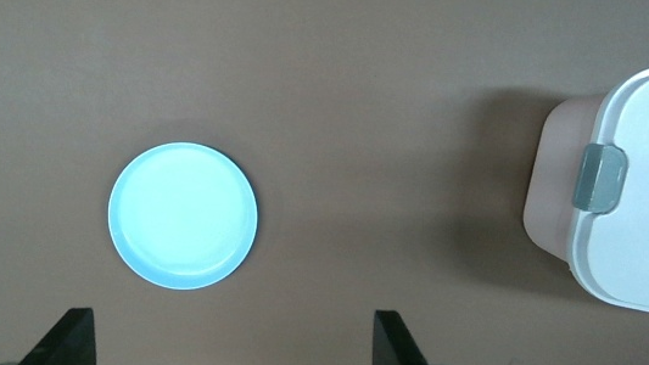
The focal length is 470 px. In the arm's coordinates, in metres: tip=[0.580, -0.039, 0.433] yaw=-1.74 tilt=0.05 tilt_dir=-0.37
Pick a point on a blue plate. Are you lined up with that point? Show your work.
Blue plate: at (182, 207)
Going straight down, the gripper lands at: (252, 194)
Gap right in the image ≈ -0.091 m
Gap up in the image ≈ -0.016 m
Image right, in the arm's axes = (cos(yaw), sin(yaw)) = (cos(-1.74), sin(-1.74)) = (-0.168, -0.986)
Image up, in the arm's axes = (-sin(yaw), cos(yaw)) = (0.986, -0.168)
Move = gap right × image right + gap up × image up = -0.091 × (-0.168, -0.986) + (-0.016) × (0.986, -0.168) = (0.000, 0.092) m
Goal = tip + move = (0.580, -0.039) + (0.000, 0.092) = (0.580, 0.053) m
Length of the move = √(0.000² + 0.092²) = 0.092 m
Lined up (within 0.02 m)? 0.092 ≥ 0.02, so no
